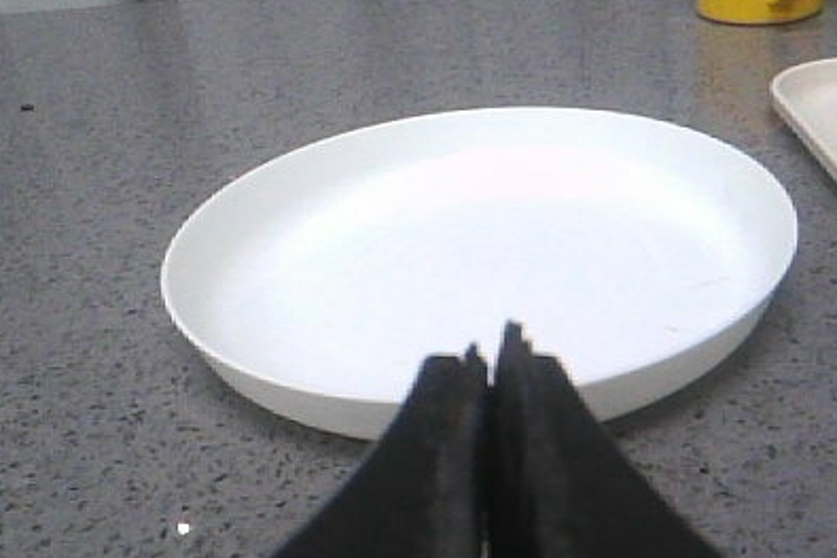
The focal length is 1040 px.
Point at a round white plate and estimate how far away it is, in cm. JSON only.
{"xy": [482, 257], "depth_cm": 33.1}
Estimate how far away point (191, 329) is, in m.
0.273
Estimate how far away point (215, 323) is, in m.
0.293
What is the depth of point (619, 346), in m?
0.276
